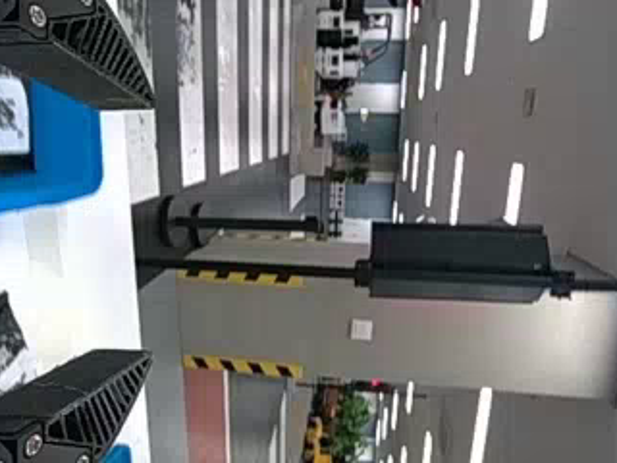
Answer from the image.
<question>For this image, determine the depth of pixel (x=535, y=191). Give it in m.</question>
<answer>3.785 meters</answer>
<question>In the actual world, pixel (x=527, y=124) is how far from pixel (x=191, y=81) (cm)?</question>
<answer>317.5 centimeters</answer>
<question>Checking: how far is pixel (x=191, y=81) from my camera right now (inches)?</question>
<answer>105.4 inches</answer>
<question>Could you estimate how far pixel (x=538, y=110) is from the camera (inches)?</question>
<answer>149.2 inches</answer>
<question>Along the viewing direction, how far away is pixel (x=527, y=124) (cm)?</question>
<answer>402.6 centimeters</answer>
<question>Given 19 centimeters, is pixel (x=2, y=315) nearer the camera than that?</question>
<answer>no</answer>
